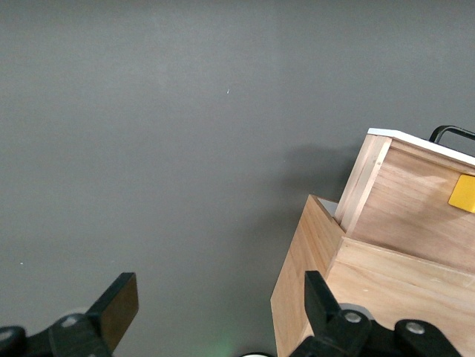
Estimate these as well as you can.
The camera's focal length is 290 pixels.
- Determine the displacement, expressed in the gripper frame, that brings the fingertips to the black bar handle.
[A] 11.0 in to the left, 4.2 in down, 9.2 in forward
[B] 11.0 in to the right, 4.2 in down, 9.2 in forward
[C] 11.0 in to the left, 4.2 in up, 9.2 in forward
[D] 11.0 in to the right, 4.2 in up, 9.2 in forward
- [D]
